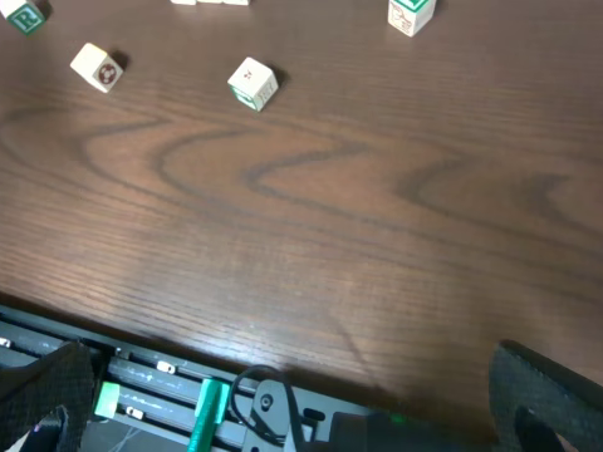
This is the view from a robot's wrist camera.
So how far away from us is pixel <520, 428> in this picture (inches)?
3 in
Please tell me the depth of pixel <274, 53> as seen from the camera. Report lengths in inches.
16 in
For pixel <122, 146> and pixel <372, 301>, whose distance to the camera is larger?
pixel <122, 146>
Compute the norm of the vector from pixel <126, 166> to pixel <38, 275>. Report lengths in inches.
5 in
Is the camera more than 6.7 in away from pixel <38, 275>? True or false?
true
